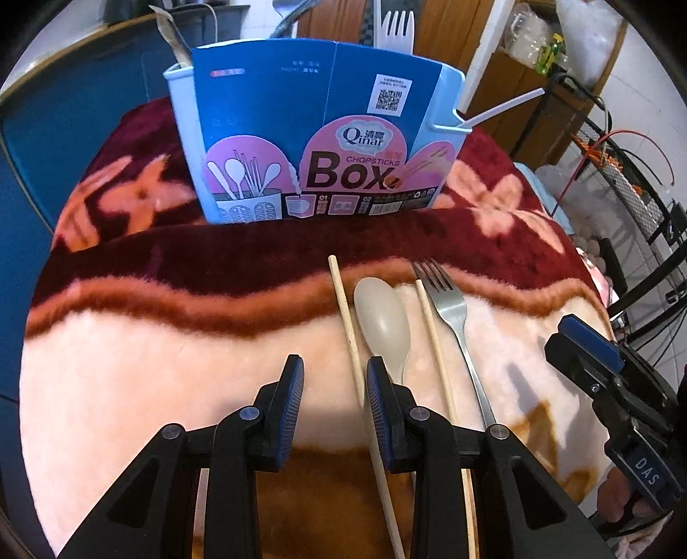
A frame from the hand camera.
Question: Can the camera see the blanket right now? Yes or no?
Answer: Yes

